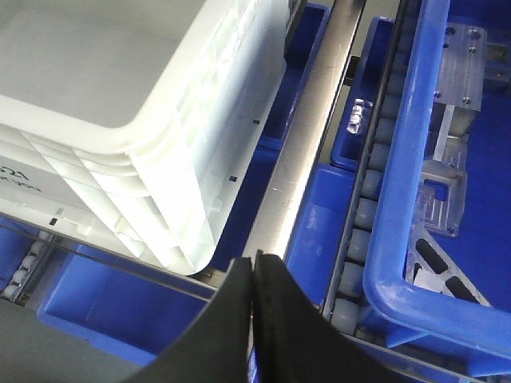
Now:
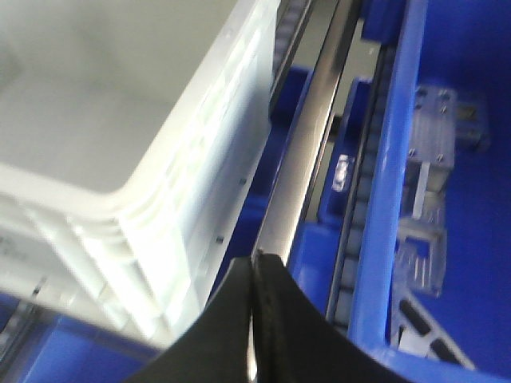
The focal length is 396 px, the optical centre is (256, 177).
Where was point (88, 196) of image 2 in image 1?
[97, 130]
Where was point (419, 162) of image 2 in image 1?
[443, 104]
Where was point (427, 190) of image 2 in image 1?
[450, 133]
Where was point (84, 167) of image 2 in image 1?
[95, 102]
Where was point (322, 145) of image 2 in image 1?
[339, 87]
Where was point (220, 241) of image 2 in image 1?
[234, 179]
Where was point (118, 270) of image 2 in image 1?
[131, 205]
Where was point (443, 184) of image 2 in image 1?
[467, 127]
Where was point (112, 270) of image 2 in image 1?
[125, 206]
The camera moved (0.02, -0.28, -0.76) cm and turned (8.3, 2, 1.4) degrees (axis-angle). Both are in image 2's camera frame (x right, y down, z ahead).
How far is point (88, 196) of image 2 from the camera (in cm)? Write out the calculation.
Same point in image 1: (97, 130)
Lens distortion: small
With the camera's turn undone = (97, 130) rotated by (-8.3, -2, -1.4) degrees = (81, 191)
Parallax in x = 81 - 88 = -7 px, too small to triangulate
Estimated depth ≈ 19.2 cm
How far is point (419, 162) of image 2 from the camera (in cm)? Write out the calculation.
Same point in image 1: (443, 104)
Lens distortion: small
With the camera's turn undone = (443, 104) rotated by (-8.3, -2, -1.4) degrees = (422, 159)
Parallax in x = 422 - 419 = 3 px, too small to triangulate
Estimated depth ≈ 44.1 cm
